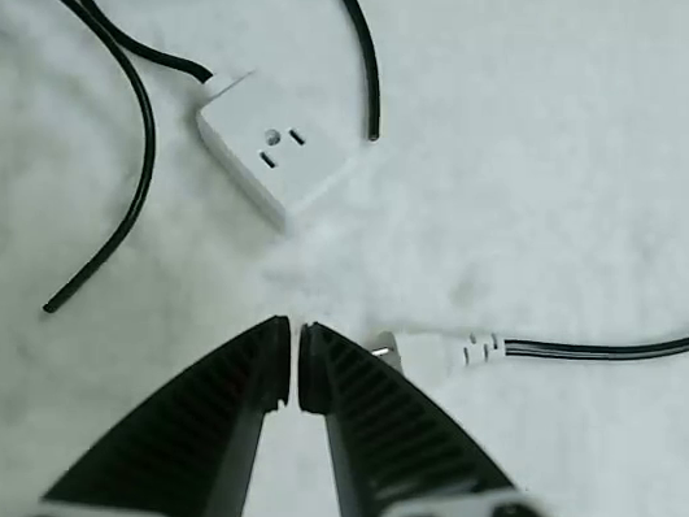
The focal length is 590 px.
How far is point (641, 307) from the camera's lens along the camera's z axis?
199 millimetres

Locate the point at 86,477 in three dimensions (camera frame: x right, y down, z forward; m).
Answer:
(-0.037, 0.032, 0.084)

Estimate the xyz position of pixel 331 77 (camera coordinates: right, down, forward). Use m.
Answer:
(-0.005, -0.064, 0.207)

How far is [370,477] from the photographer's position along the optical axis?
0.09 metres

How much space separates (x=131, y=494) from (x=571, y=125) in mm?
187

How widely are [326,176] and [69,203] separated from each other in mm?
85

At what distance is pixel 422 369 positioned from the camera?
0.584 feet

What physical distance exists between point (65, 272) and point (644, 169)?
0.20 meters

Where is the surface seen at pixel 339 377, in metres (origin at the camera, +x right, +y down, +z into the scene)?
(-0.001, 0.023, 0.115)

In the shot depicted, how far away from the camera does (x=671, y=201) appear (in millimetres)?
208

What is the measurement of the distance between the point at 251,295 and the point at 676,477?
0.14 m

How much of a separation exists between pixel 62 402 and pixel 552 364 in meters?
0.15

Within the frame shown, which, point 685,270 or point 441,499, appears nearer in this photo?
point 441,499

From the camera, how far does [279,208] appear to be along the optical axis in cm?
17.5

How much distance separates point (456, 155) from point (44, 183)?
0.14m

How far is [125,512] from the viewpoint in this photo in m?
0.08

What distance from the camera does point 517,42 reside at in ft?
0.71

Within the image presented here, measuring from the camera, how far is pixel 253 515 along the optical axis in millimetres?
174

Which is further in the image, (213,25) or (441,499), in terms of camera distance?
(213,25)

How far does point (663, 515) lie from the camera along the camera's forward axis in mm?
185

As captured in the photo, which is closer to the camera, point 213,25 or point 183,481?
point 183,481
